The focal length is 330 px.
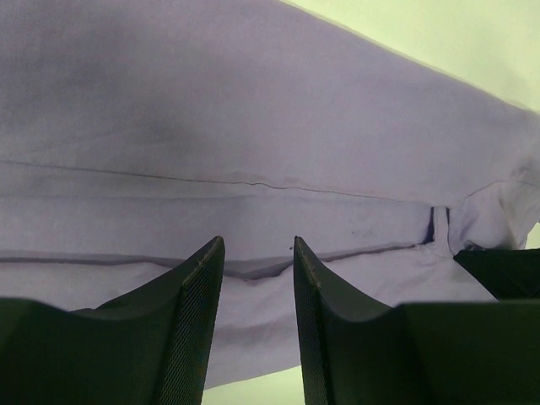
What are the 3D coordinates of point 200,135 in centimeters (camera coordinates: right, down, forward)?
(-3.7, -3.7, 17.7)

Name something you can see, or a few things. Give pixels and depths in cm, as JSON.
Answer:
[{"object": "purple cloth", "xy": [270, 126], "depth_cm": 19.6}]

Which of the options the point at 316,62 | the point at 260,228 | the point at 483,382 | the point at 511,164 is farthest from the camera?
the point at 511,164

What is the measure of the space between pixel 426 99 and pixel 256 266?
0.182 meters

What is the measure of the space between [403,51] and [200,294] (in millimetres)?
221

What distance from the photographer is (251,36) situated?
0.173 meters

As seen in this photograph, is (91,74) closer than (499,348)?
No

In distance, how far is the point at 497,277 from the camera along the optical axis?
33.3 cm

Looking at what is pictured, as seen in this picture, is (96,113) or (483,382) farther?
(96,113)

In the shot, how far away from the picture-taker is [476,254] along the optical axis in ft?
1.145

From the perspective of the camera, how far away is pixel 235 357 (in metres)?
0.247

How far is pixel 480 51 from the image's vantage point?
0.906 feet

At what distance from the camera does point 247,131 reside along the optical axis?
0.190m

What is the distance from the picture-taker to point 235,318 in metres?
0.233

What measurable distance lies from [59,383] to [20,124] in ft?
0.443

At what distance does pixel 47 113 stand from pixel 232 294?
0.148 m

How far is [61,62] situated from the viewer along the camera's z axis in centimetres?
13.6

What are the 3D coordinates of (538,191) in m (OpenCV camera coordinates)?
(0.360, -0.019, 0.439)
